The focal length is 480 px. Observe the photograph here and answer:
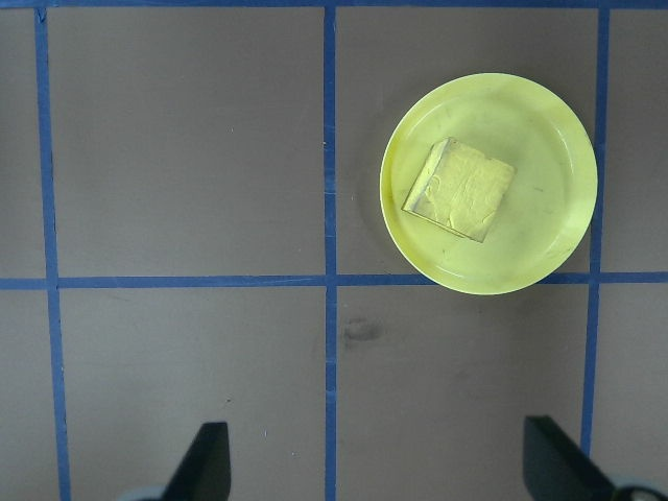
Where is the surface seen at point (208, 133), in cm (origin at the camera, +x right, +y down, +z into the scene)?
(-11.1, -10.0, 41.3)

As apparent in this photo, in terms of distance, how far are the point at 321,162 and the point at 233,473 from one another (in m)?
0.294

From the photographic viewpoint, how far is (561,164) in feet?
1.376

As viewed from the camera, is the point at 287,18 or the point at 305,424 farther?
the point at 305,424

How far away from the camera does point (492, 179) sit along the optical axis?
0.372m

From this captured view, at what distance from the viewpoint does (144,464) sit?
1.446 ft

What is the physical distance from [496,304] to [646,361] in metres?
0.153

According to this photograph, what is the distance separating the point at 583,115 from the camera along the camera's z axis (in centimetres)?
42.0

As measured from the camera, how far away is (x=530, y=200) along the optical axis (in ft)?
1.389

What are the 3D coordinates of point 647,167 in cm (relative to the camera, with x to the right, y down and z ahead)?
(27.4, -7.3, 42.6)

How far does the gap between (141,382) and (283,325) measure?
0.452ft

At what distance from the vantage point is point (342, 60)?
0.411 m

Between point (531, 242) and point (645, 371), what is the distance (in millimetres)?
165

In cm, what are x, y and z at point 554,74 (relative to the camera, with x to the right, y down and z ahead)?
(18.7, -15.2, 41.6)

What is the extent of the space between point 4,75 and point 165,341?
263 millimetres

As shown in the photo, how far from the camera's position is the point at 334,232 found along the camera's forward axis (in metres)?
0.424

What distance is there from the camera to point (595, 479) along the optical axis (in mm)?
110

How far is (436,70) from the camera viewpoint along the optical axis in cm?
41.3

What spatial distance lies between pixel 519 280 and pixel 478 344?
0.228 ft

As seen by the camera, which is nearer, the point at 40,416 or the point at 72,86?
the point at 72,86
